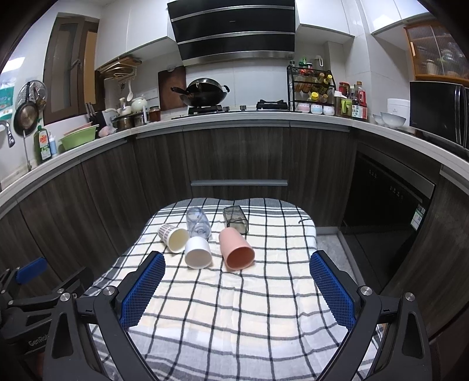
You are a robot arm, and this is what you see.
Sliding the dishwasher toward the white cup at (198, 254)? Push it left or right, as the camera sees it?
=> left
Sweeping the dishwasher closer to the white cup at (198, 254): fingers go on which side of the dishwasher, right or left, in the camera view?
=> right
